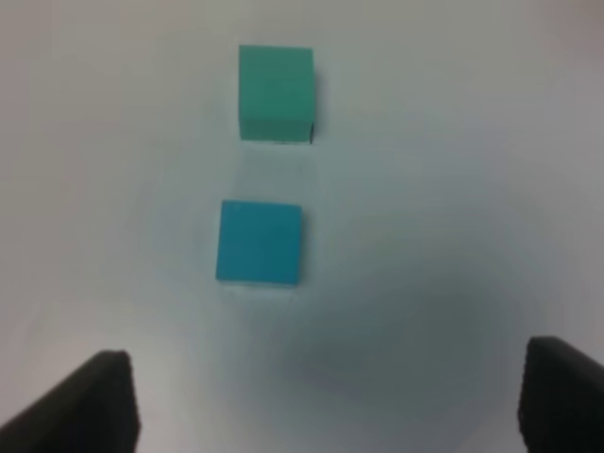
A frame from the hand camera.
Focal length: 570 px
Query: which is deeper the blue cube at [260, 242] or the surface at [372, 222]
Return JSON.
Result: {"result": "surface at [372, 222]"}
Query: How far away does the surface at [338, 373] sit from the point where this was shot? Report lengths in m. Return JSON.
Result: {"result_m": 0.308}
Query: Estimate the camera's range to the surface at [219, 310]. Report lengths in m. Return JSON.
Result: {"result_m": 0.307}
